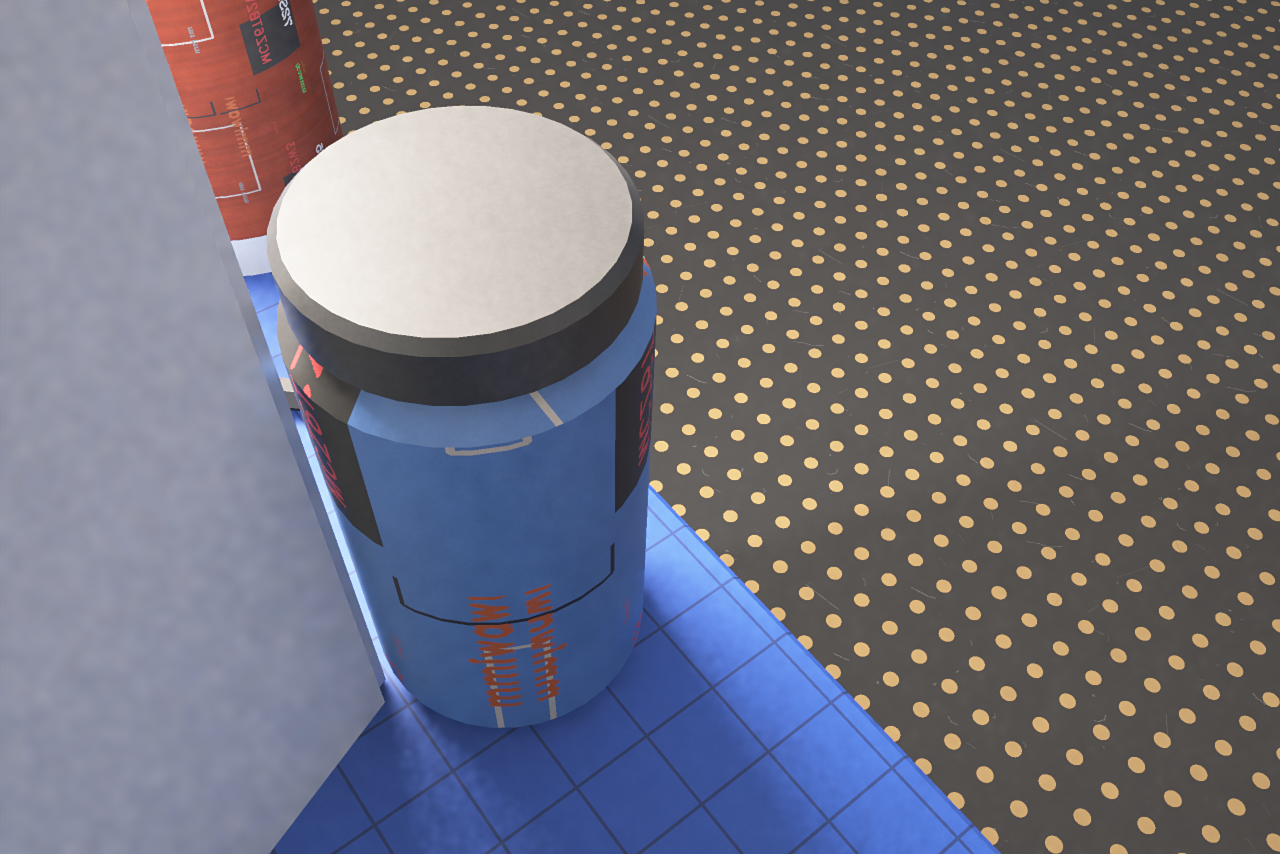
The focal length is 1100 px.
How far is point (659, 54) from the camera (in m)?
1.890
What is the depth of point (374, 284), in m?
0.165
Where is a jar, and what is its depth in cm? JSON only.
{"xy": [478, 397], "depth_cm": 16.7}
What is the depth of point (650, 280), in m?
0.195
